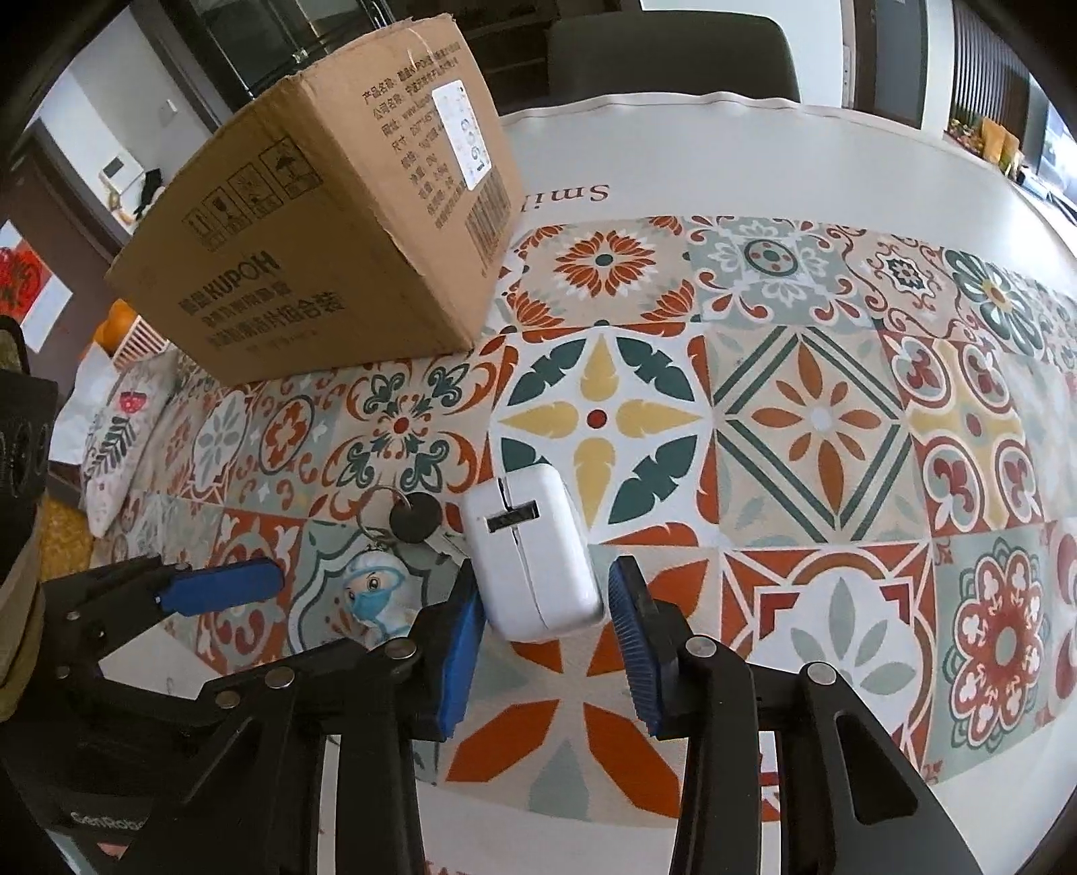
Input: Say someone nudges the box seen at column 342, row 226 straight toward the middle of the picture. Would it slide right or left?
Output: Right.
Input: Pushing the box seen at column 342, row 226 rightward: does that bring it nearer the image centre?
Output: Yes.
